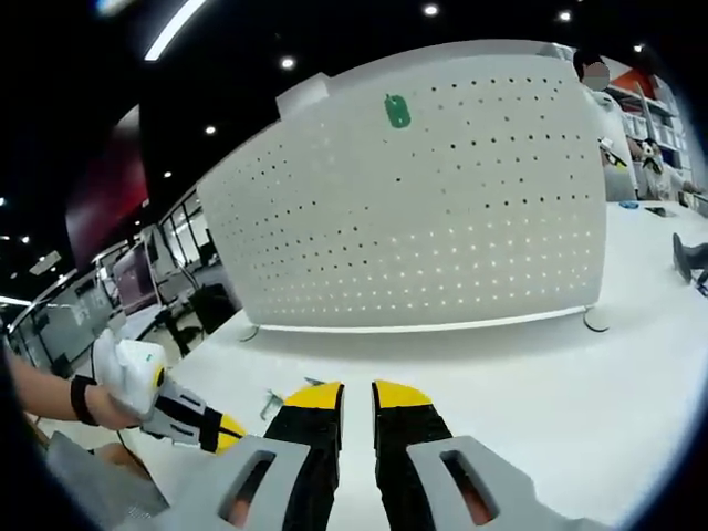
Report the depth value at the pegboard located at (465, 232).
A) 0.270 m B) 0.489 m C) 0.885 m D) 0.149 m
A) 0.270 m

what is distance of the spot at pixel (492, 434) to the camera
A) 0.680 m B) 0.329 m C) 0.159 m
C) 0.159 m

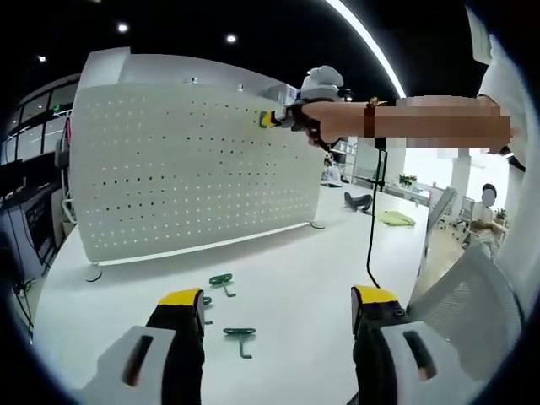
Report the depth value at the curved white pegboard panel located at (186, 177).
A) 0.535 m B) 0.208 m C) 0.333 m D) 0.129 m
C) 0.333 m

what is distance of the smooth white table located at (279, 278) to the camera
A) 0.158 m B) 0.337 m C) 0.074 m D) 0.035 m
B) 0.337 m

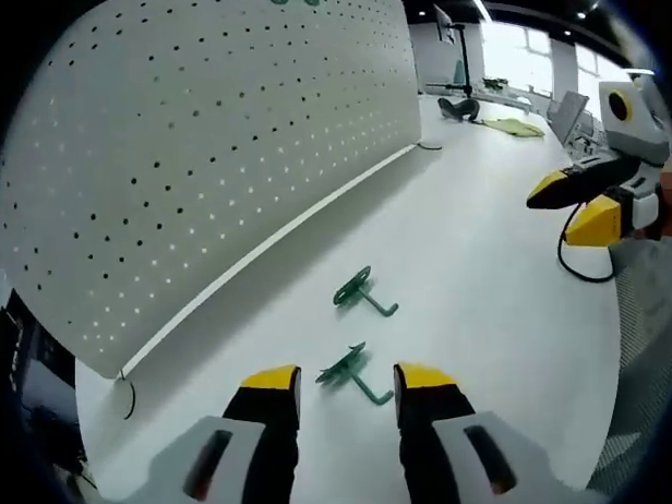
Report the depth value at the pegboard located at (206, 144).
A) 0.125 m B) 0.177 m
B) 0.177 m

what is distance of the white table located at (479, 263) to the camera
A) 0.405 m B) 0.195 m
B) 0.195 m

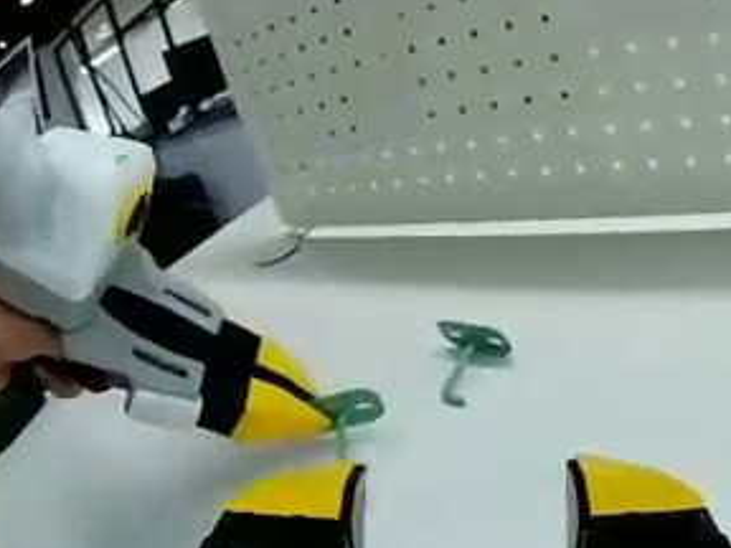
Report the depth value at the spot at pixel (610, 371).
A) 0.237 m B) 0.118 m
A) 0.237 m

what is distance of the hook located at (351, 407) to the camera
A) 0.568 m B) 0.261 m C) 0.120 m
B) 0.261 m

